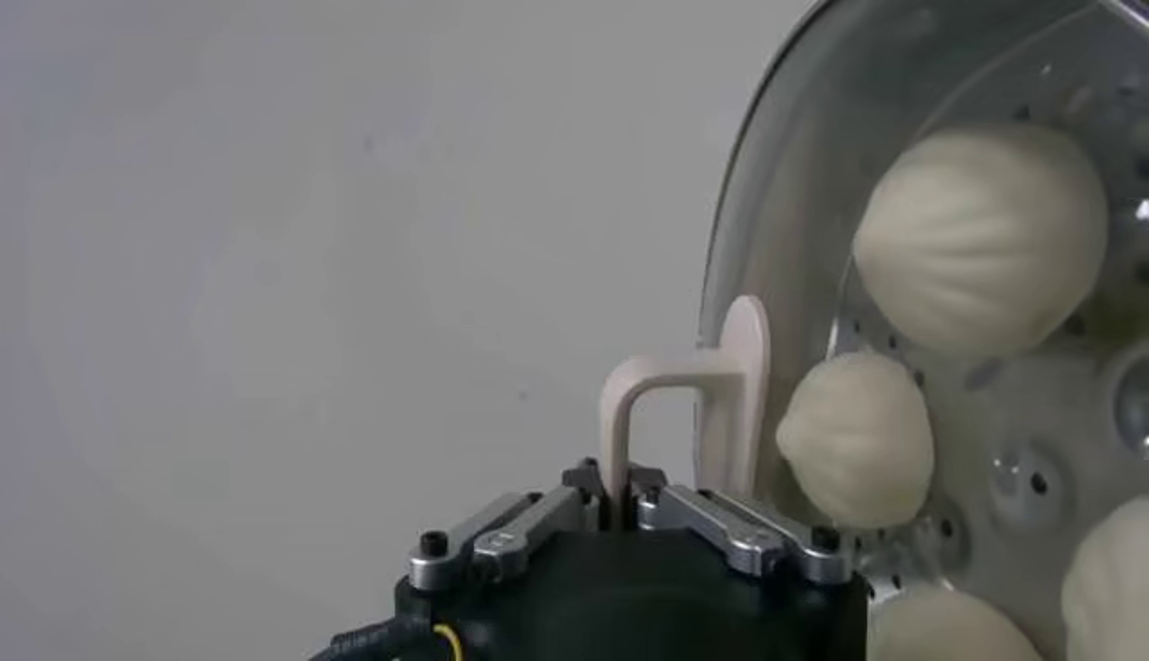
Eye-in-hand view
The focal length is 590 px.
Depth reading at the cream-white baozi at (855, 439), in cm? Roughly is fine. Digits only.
24
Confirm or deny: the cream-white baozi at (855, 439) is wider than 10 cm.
No
